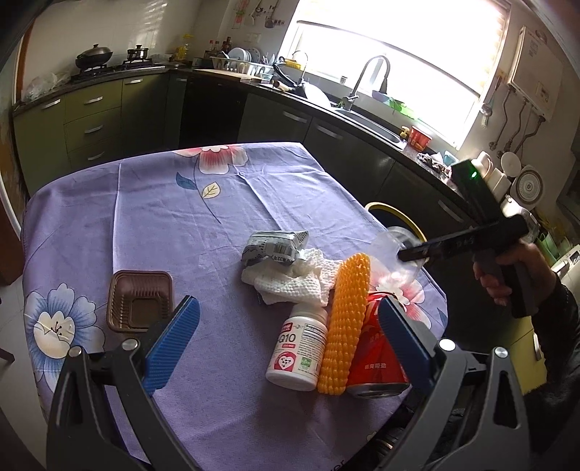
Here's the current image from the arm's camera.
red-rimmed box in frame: No
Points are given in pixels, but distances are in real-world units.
the spot at 255,358 distance from the spot at 162,72: 73.7 in
camera range to the spot at 272,340: 8.6 in
camera range to the purple floral tablecloth seen at 144,217: 10.8 in
yellow-rimmed bin position in the image: 394,212
white pill bottle pixel: 297,351
